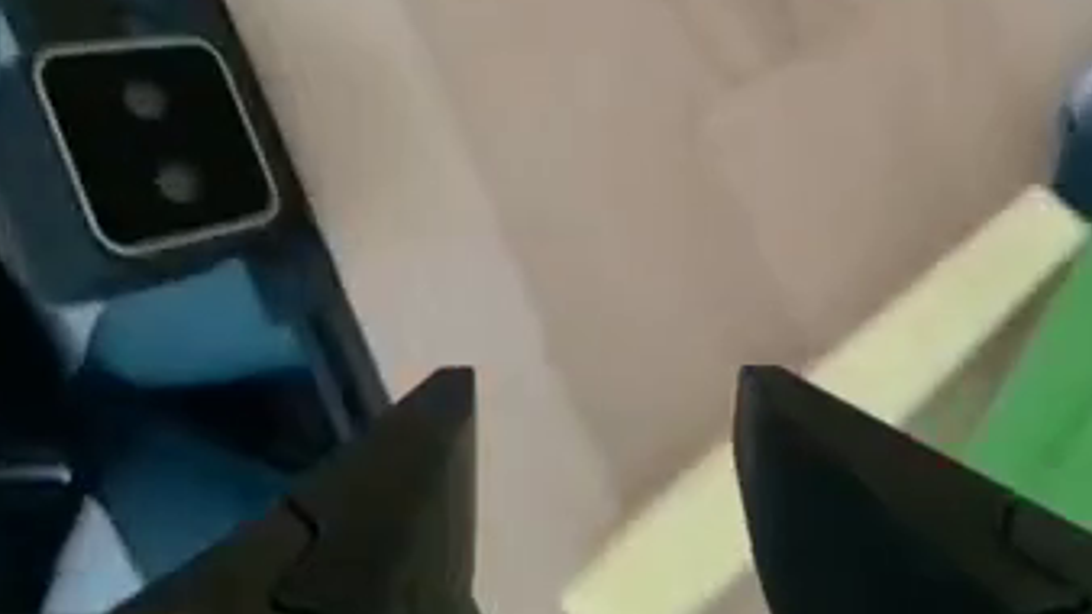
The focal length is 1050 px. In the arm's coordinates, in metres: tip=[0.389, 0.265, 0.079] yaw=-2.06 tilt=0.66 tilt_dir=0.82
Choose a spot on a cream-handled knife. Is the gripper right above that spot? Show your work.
Cream-handled knife: at (922, 340)
Where the gripper would land: (846, 273)
Gap right in the picture: about 0.014 m
Gap up in the picture: about -0.007 m
Picture right, in the arm's axes = (cos(yaw), sin(yaw)) = (cos(-2.06), sin(-2.06)) = (-0.470, -0.883)
Picture up, in the arm's axes = (-sin(yaw), cos(yaw)) = (0.883, -0.470)
Move = gap right * picture right + gap up * picture up = 0.014 * (-0.470, -0.883) + (-0.007) * (0.883, -0.470) = (-0.013, -0.009) m
Target = tip + move = (0.389, 0.265) + (-0.013, -0.009) = (0.376, 0.256) m
Distance to move = sqrt((-0.013)^2 + (-0.009)^2) = 0.016 m
Lined up (within 0.02 m)? 0.016 < 0.02, so yes
